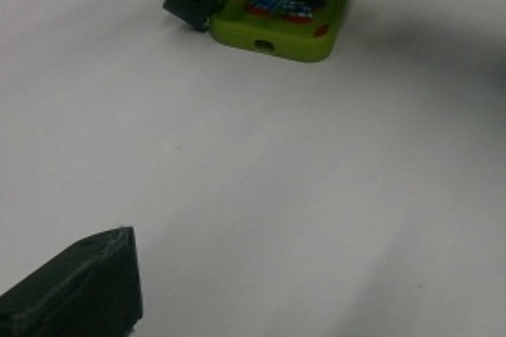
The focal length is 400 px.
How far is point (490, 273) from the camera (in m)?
0.168
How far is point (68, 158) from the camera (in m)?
0.181
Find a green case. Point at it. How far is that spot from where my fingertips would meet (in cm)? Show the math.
Where the fingertips would meet: pixel (330, 243), depth ≈ 11.4 cm
Green case: pixel (279, 22), depth ≈ 23.3 cm
Ahead = object depth - fingertip depth = 23.3 - 11.4 = 11.9 cm
Right of the fingertips ≈ -2.0 cm
Down from the fingertips ≈ -12.1 cm
Straight-line distance = sqrt(ahead^2 + right^2 + down^2) = sqrt(11.9^2 + (-2.0)^2 + (-12.1)^2) = 17.1 cm
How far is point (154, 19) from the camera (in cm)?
24.3
